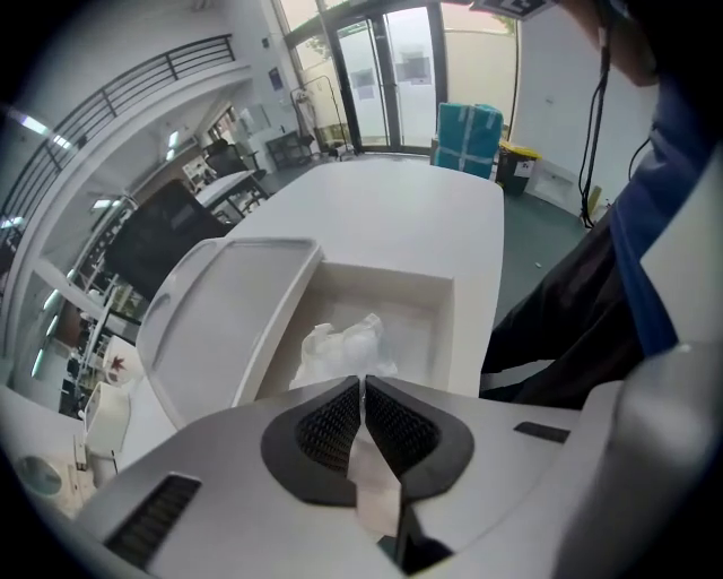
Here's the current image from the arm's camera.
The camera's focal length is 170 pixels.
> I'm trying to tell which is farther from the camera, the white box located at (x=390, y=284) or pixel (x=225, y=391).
The white box located at (x=390, y=284), by depth.
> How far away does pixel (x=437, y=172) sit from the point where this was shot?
Looks like 37.0 cm.
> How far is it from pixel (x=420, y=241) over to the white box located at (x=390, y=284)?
Close to 11.1 cm.
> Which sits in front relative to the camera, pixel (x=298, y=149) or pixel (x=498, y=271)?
Pixel (x=498, y=271) is closer to the camera.
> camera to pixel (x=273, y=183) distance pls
Maybe 283.4 cm.
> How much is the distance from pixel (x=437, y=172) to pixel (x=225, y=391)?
Just about 55.7 cm.
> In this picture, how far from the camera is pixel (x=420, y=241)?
It's 23.8 cm away.
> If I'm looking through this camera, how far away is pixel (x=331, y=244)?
Pixel (x=331, y=244) sits about 26.6 cm away.
